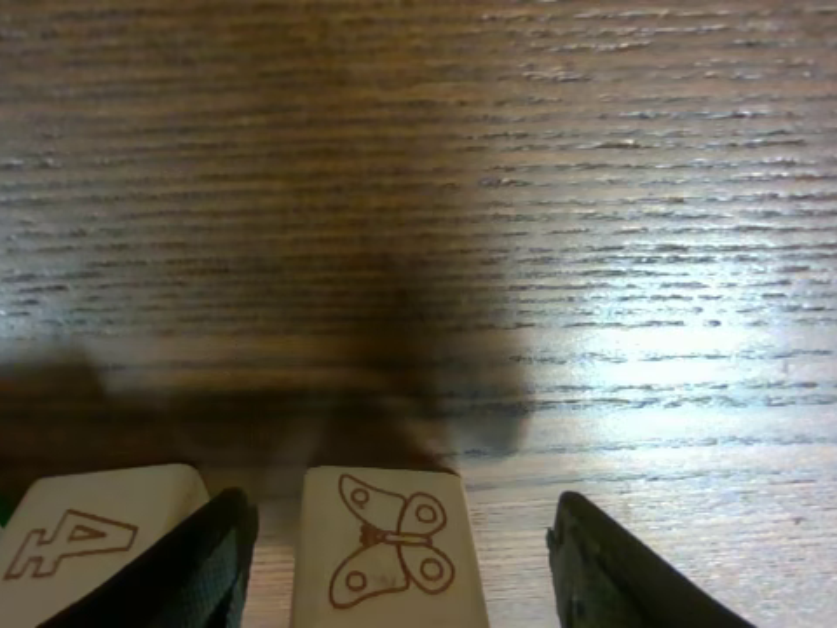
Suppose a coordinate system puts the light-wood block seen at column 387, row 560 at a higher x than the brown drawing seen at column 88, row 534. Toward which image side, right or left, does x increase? right
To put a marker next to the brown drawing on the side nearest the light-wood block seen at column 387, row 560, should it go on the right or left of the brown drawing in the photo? right
